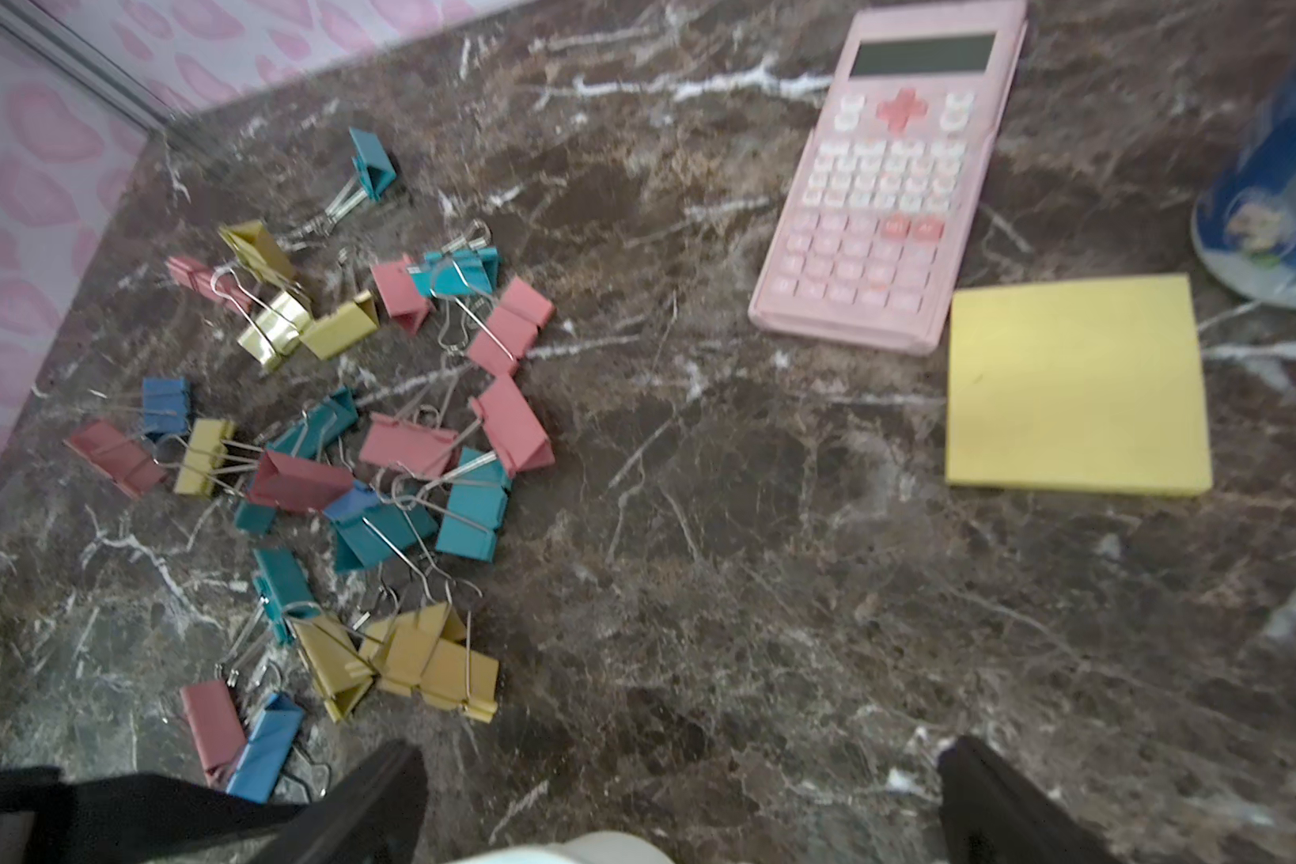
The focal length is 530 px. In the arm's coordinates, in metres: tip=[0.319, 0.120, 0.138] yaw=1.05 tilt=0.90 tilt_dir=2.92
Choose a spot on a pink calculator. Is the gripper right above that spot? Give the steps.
Pink calculator: pixel (890, 179)
Where the gripper would land: (790, 730)
Error right in the image ≈ 0.065 m
Error up in the image ≈ 0.209 m
Image right, in the arm's axes = (cos(yaw), sin(yaw)) = (cos(1.05), sin(1.05)) = (0.498, 0.867)
Image up, in the arm's axes = (-sin(yaw), cos(yaw)) = (-0.867, 0.498)
Move = error right · image right + error up · image up = 0.065 · (0.498, 0.867) + 0.209 · (-0.867, 0.498) = (-0.149, 0.160) m
Target = tip + move = (0.319, 0.120) + (-0.149, 0.160) = (0.170, 0.280) m
Distance to move = √((-0.149)² + 0.160²) = 0.219 m
Lined up (within 0.02 m)? 0.219 ≥ 0.02, so no
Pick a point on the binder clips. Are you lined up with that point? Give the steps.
Binder clips: pixel (407, 444)
Where the gripper would land: (790, 730)
Error right in the image ≈ -0.192 m
Error up in the image ≈ 0.130 m
Image right, in the arm's axes = (cos(yaw), sin(yaw)) = (cos(1.05), sin(1.05)) = (0.498, 0.867)
Image up, in the arm's axes = (-sin(yaw), cos(yaw)) = (-0.867, 0.498)
Move = error right · image right + error up · image up = -0.192 · (0.498, 0.867) + 0.130 · (-0.867, 0.498) = (-0.208, -0.102) m
Target = tip + move = (0.319, 0.120) + (-0.208, -0.102) = (0.111, 0.018) m
Distance to move = √((-0.208)² + (-0.102)²) = 0.232 m
Lined up (within 0.02 m)? 0.232 ≥ 0.02, so no
